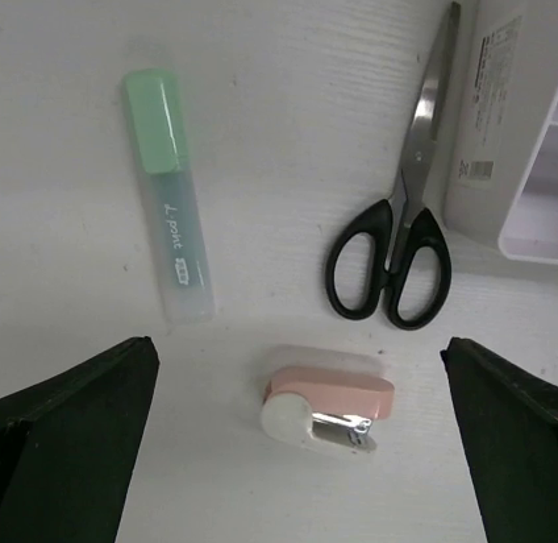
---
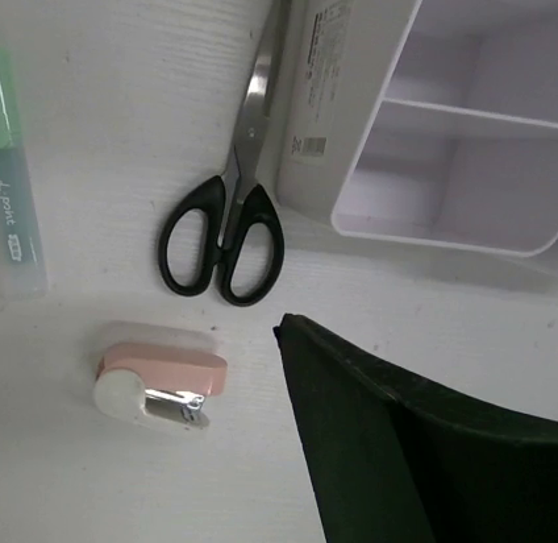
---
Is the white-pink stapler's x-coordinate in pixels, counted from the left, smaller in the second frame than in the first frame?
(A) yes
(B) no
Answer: A
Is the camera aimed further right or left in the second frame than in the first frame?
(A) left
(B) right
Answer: B
